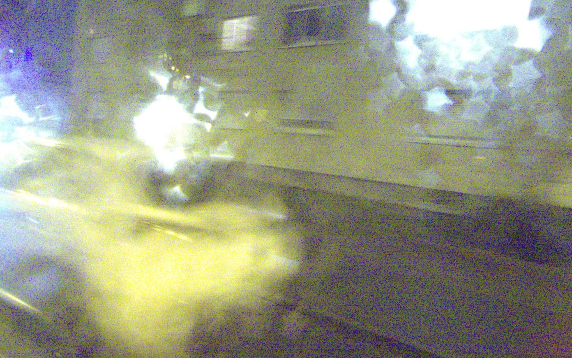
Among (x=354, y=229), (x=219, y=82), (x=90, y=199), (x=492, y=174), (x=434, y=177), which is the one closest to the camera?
(x=90, y=199)

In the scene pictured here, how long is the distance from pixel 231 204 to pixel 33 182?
1530 millimetres

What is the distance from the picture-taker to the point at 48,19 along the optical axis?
6.76m

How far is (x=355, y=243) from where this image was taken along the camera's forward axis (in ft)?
21.8

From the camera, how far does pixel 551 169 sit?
715 centimetres

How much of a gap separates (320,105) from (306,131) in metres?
0.93

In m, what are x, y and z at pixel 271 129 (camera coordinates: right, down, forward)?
(-0.48, -1.63, 14.05)

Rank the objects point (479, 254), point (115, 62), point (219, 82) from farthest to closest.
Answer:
point (115, 62) > point (219, 82) > point (479, 254)

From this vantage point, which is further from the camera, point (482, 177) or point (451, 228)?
point (482, 177)

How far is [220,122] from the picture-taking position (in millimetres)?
16031

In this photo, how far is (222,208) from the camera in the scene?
2997 mm

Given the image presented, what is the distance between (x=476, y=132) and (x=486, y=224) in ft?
12.5

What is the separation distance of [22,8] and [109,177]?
5.36 metres

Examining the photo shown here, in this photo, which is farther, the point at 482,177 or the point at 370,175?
the point at 370,175

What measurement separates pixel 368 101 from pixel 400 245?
228 inches

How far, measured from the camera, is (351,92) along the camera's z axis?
1199 cm

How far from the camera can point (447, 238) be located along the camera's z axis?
727cm

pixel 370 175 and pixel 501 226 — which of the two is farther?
pixel 370 175

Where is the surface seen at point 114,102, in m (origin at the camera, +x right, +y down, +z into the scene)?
(-8.41, -3.63, 20.66)

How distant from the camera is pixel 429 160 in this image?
10.5 meters

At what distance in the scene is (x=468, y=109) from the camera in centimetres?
1001

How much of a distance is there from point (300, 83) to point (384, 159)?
3926 mm

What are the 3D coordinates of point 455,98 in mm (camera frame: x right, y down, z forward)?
(4427, -1999, 10186)
